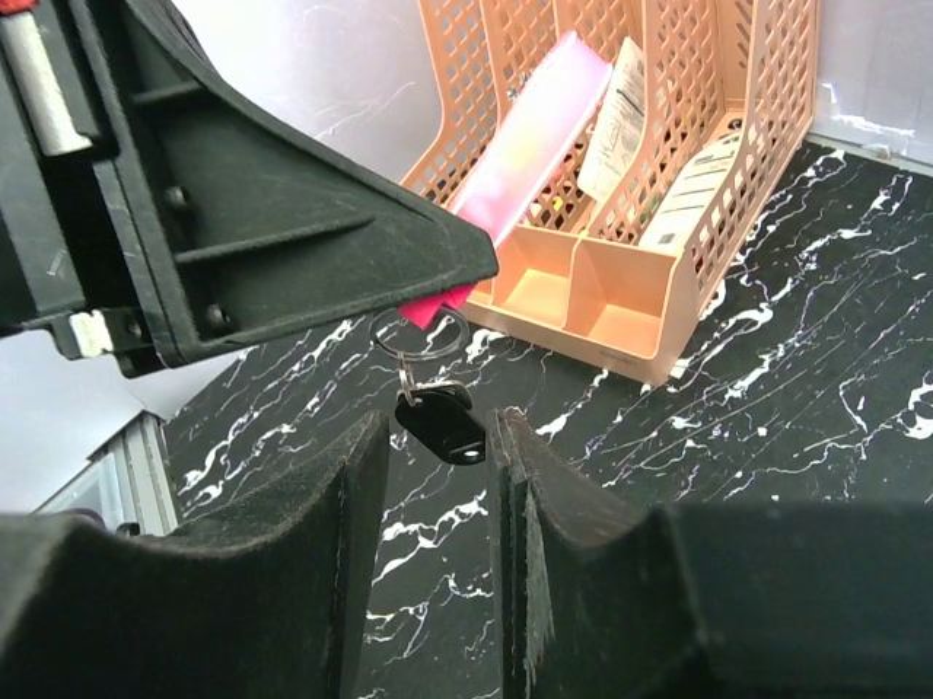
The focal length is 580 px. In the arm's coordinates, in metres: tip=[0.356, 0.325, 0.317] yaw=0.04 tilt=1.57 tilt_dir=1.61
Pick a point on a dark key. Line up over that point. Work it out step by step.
Dark key: pixel (439, 421)
Spot straight below the gripper: (648, 649)
Error right in the picture ≈ -0.014 m
Error up in the picture ≈ 0.021 m
Picture right, in the arm's axes = (cos(yaw), sin(yaw)) = (cos(0.04), sin(0.04)) = (0.999, 0.040)
Picture up, in the arm's axes = (-sin(yaw), cos(yaw)) = (-0.040, 0.999)
Move = error right · picture right + error up · picture up = -0.014 · (0.999, 0.040) + 0.021 · (-0.040, 0.999) = (-0.015, 0.020) m
New position = tip + move = (0.356, 0.325) + (-0.015, 0.020) = (0.341, 0.345) m
Length of the move = √((-0.015)² + 0.020²) = 0.025 m
Lined up before moving (within 0.02 m)? 0.025 ≥ 0.02, so no
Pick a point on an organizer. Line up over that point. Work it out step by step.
Organizer: pixel (607, 302)
Spot straight below the gripper: (648, 649)
Error right in the picture ≈ 0.026 m, ignoring height (the point only appears left of the landing spot because of the viewpoint)
Error up in the picture ≈ 0.278 m
Picture right, in the arm's axes = (cos(yaw), sin(yaw)) = (cos(0.04), sin(0.04)) = (0.999, 0.040)
Picture up, in the arm's axes = (-sin(yaw), cos(yaw)) = (-0.040, 0.999)
Move = error right · picture right + error up · picture up = 0.026 · (0.999, 0.040) + 0.278 · (-0.040, 0.999) = (0.015, 0.279) m
New position = tip + move = (0.356, 0.325) + (0.015, 0.279) = (0.371, 0.604) m
Length of the move = √(0.015² + 0.279²) = 0.279 m
Lined up before moving (within 0.02 m)? 0.279 ≥ 0.02, so no
